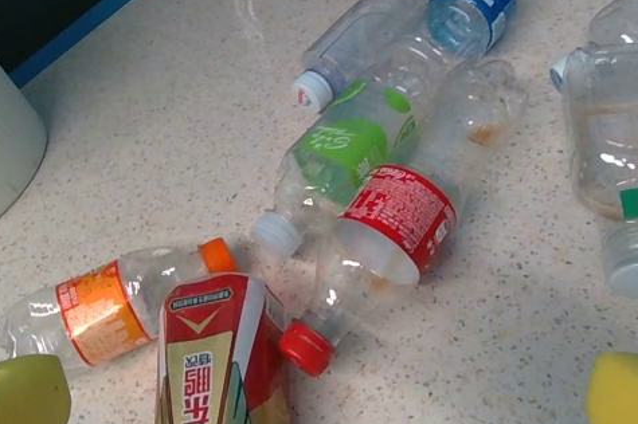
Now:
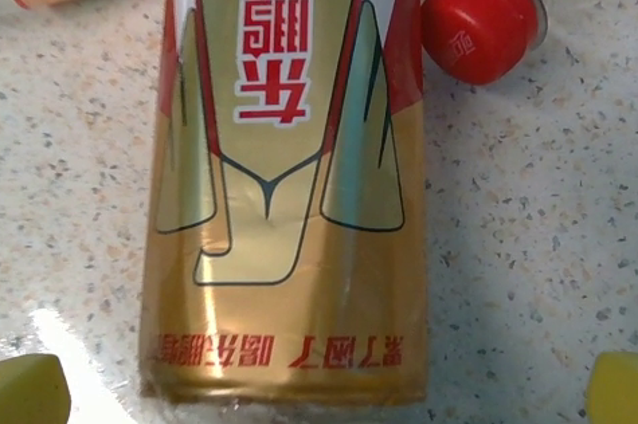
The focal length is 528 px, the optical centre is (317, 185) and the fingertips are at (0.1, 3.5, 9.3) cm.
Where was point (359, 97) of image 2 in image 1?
[231, 408]
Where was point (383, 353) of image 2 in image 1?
out of view
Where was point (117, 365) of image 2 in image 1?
out of view
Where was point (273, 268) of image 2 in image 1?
out of view
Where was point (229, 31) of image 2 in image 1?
[179, 385]
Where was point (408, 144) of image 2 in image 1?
[260, 423]
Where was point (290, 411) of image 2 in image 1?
out of view
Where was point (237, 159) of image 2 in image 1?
out of view
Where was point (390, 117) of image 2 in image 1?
[248, 413]
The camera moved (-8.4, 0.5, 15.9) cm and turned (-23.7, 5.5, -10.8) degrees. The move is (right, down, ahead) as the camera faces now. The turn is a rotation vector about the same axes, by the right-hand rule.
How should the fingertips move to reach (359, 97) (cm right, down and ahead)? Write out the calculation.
Match in image 1: (231, 408)
Lens distortion: small
Corrected for the turn = (231, 408) rotated by (23.7, -5.5, 10.8) degrees = (168, 158)
Disparity in x = 168 - 359 = -191 px
Pixels from centre = 168 - 317 = -149 px
Depth = (focal length · move right - pixels from centre · move ahead) / disparity = (528 · (-8.4) - (-149) · 15.9) / (-191) = (-4435.2 - (-2369.1)) / (-191) = -2066.1 / (-191) = 10.8 cm
Right of the camera = (x - centre x) · depth / focal length = (359 - 317) · 10.8 / 528 = 0.9 cm
Down from the camera = (y - centre y) · depth / focal length = (97 - 185) · 10.8 / 528 = -1.8 cm
Offset = (right, down, depth) - fingertips = (0.9, -1.8, 10.8) - (0.1, 3.5, 9.3) = (0.8, -5.3, 1.5) cm
If I closed now, would that point be between the fingertips? no
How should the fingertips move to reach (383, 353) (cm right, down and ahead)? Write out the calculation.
Match in image 1: out of view, so can't triangulate
Estimated depth ≈ 9.9 cm
Right of the camera = (x - centre x) · depth / focal length = (383 - 317) · 9.9 / 528 = 1.2 cm
Down from the camera = (y - centre y) · depth / focal length = (353 - 185) · 9.9 / 528 = 3.1 cm
Offset = (right, down, depth) - fingertips = (1.2, 3.1, 9.9) - (0.1, 3.5, 9.3) = (1.1, -0.4, 0.6) cm
If I closed now, would that point be between the fingertips? maybe
